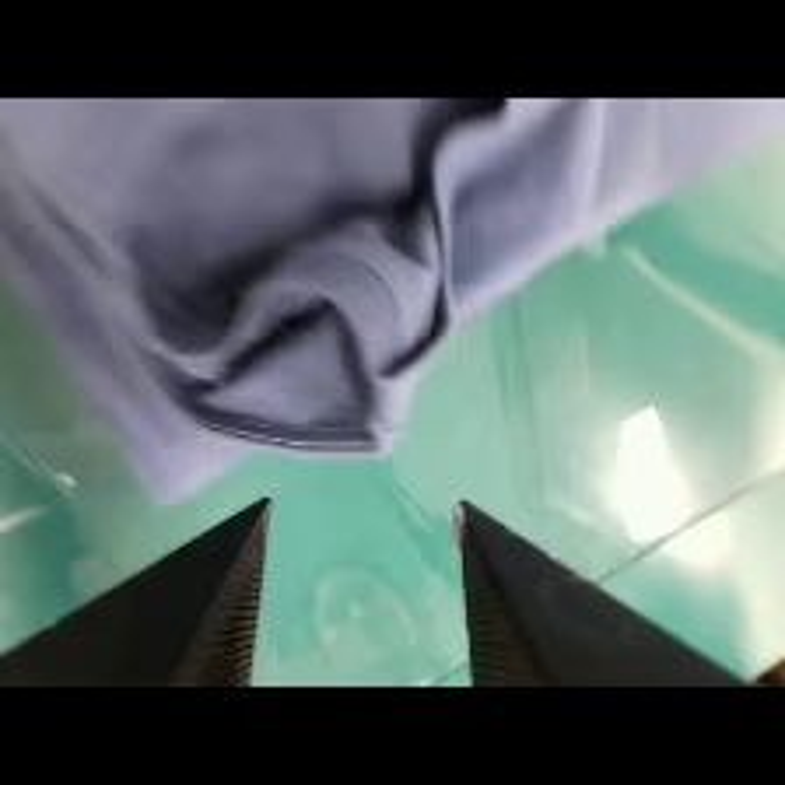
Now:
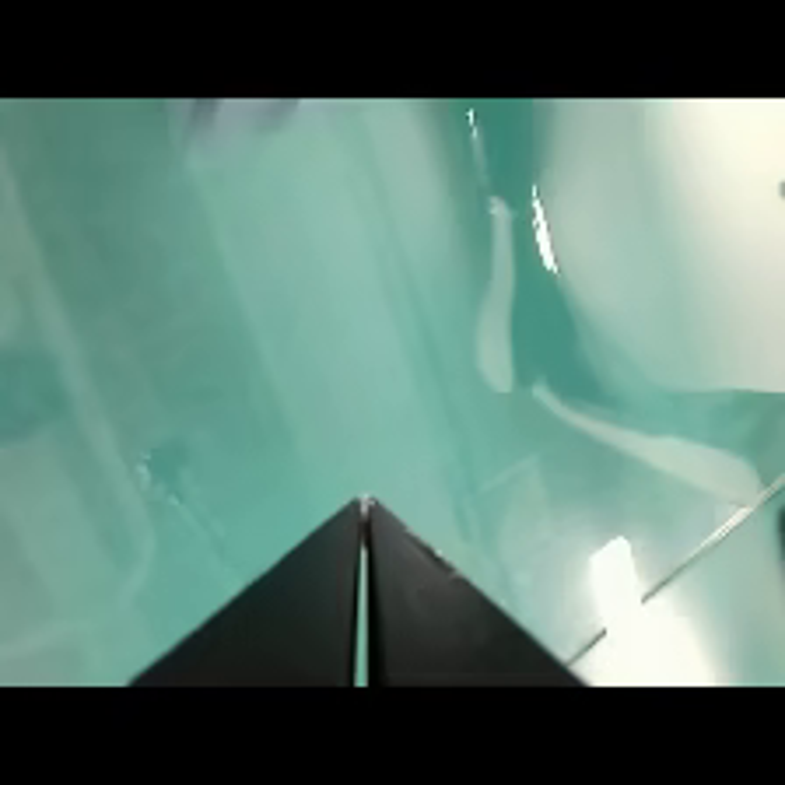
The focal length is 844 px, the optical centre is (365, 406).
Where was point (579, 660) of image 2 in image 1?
[684, 539]
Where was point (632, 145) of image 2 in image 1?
out of view
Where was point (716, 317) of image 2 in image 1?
out of view
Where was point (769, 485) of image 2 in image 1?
out of view
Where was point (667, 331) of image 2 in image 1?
out of view
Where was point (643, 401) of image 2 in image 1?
out of view
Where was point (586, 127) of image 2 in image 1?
out of view
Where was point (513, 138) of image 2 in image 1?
out of view
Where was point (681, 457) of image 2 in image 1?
out of view
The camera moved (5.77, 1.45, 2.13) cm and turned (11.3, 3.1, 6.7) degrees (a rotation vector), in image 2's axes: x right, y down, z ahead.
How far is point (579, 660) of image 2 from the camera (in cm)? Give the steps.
Same point in image 1: (684, 539)
Lens distortion: small
Without the rotation = (684, 539) rotated by (-11.3, -3.1, -6.7) degrees = (670, 675)
Parallax in x = 670 − 579 = 91 px
Pixels from centre = 670 − 365 = 305 px
Depth = (focal length × move right − pixels from centre × move ahead) ÷ parallax = (844 × 5.77 − 305 × 2.13) ÷ 91 = (4869.88 − 649.65) ÷ 91 = 4220.23 ÷ 91 = 46.4 cm
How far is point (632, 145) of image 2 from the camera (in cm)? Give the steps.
Same point in image 1: out of view, so can't triangulate
Depth ≈ 44.3 cm
